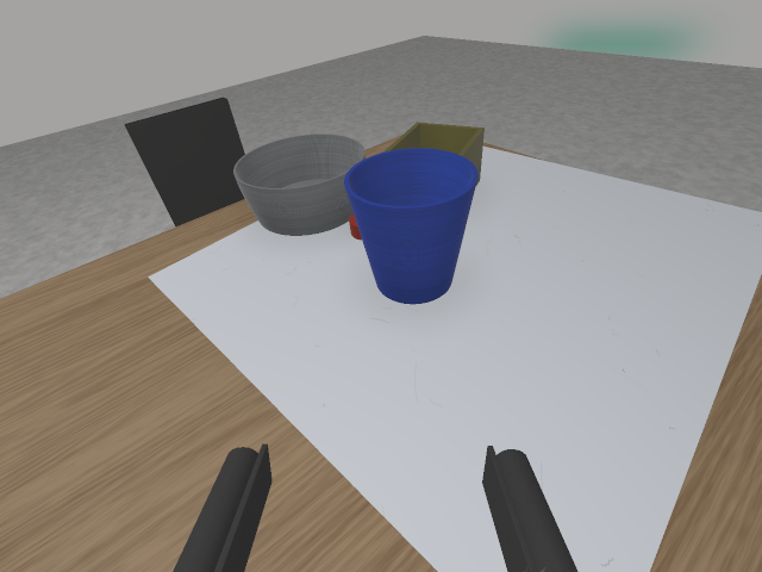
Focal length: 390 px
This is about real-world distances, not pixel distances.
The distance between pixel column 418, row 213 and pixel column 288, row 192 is 0.159 m.
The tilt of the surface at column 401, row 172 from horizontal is 81°.
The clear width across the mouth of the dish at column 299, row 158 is 0.128 m.
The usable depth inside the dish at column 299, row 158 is 0.050 m.
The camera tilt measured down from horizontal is 41°.
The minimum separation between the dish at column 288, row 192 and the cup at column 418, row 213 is 0.064 m.
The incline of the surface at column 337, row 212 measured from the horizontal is 78°.
